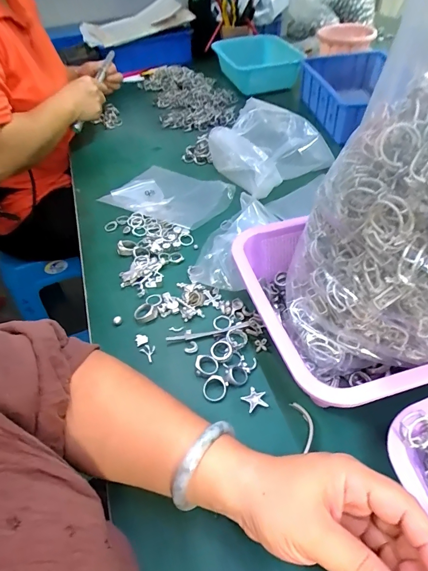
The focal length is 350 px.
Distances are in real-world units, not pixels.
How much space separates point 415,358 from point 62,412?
0.282 metres

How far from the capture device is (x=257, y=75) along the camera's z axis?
87.1 centimetres

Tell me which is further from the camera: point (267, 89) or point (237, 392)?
point (267, 89)

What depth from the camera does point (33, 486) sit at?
0.663 feet

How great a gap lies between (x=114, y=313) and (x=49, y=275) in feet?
1.933

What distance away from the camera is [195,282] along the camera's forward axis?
458mm

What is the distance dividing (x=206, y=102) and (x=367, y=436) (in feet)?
2.714

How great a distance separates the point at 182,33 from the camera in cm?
99.2

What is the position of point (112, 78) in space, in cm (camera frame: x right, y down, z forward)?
(-23.6, -47.9, 81.8)

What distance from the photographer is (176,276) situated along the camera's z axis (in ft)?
1.549

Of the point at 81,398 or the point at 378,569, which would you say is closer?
the point at 378,569

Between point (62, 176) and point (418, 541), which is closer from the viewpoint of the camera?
point (418, 541)

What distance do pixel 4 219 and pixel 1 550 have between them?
2.325 feet

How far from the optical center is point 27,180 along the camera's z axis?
70.9 centimetres

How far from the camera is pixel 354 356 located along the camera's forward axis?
317 mm

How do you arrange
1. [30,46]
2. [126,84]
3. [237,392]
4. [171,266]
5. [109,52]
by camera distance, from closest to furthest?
1. [237,392]
2. [171,266]
3. [30,46]
4. [109,52]
5. [126,84]

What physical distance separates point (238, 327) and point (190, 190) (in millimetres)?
305

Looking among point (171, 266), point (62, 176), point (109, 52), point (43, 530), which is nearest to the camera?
point (43, 530)

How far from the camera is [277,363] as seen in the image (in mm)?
375

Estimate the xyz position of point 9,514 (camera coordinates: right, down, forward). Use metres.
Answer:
(-0.101, 0.113, 0.175)

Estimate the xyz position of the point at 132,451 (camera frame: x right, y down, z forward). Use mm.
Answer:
(-64, 129, 274)

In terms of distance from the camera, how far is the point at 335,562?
0.193 meters

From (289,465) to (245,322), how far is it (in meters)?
0.198
